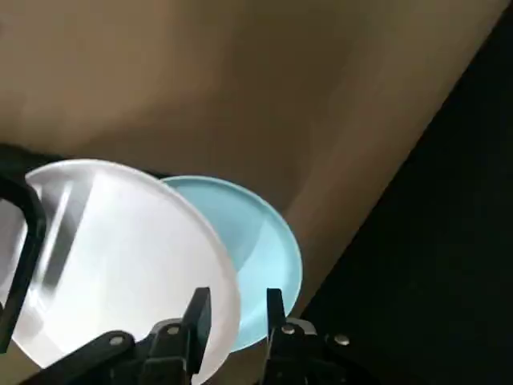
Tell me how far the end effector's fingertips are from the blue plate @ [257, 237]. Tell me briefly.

Straight-line range from the fingertips to the blue plate @ [257, 237]: 5.8in.

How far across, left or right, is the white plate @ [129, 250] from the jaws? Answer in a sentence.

In the left-right direction, the white plate @ [129, 250] is displaced from the claw by 3.0in to the left.

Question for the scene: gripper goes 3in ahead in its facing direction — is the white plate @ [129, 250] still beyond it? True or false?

false

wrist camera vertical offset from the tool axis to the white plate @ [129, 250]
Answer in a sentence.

Looking through the wrist camera, the vertical separation between the gripper's forward line and the white plate @ [129, 250] is 0.5in up.

